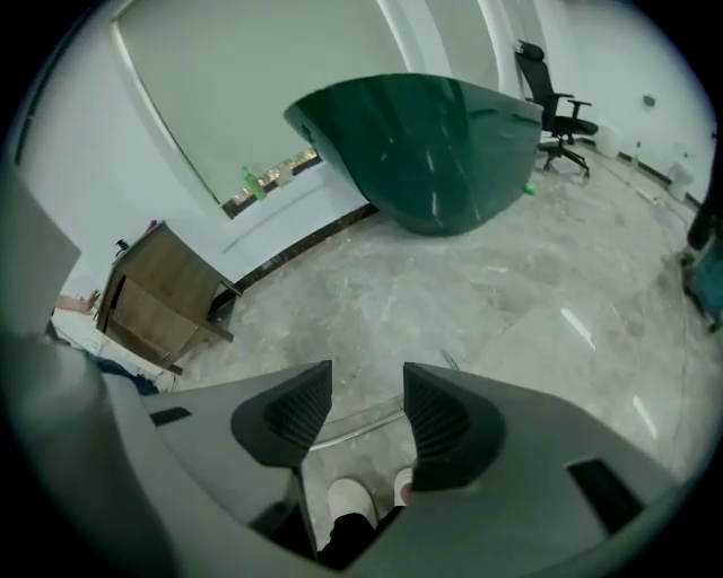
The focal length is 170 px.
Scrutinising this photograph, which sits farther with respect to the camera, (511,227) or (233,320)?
(233,320)

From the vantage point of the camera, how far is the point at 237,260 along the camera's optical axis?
1015 mm

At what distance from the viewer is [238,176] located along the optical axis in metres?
0.84

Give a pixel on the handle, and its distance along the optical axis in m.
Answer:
[363, 420], 0.412 m

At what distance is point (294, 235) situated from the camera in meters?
1.05

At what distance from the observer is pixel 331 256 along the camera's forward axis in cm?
98.2

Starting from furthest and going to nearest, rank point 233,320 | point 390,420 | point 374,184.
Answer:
1. point 233,320
2. point 374,184
3. point 390,420

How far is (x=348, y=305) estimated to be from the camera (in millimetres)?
706

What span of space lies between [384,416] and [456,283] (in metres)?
0.50

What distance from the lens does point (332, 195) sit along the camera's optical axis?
0.97 m

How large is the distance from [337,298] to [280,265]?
0.66 meters

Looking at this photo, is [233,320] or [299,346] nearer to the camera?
[299,346]

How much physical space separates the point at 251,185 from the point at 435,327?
118.6cm

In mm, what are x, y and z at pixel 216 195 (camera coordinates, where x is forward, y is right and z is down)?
(852, -983, -587)

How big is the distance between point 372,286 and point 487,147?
0.66m

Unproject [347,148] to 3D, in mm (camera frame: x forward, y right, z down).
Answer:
(422, -49, -396)

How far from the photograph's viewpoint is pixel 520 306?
0.44 m

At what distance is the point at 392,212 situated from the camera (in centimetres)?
70.7
